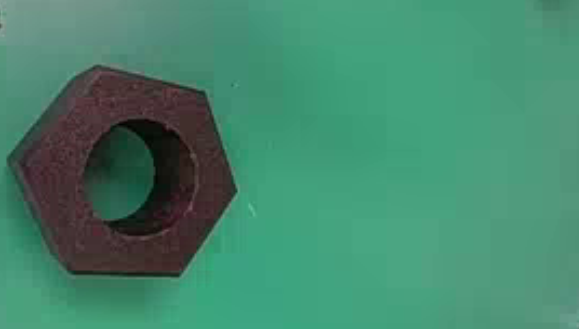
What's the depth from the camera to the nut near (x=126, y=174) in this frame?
I'd say 238mm.
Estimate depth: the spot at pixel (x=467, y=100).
Close to 422mm.
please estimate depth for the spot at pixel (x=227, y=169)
Close to 221mm.
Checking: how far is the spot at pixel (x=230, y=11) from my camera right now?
Looks like 276mm.
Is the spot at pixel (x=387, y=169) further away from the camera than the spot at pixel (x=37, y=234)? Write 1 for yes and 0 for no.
1
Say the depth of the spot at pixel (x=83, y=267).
186mm or so.
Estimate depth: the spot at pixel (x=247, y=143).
The spot at pixel (x=247, y=143) sits about 286mm away.
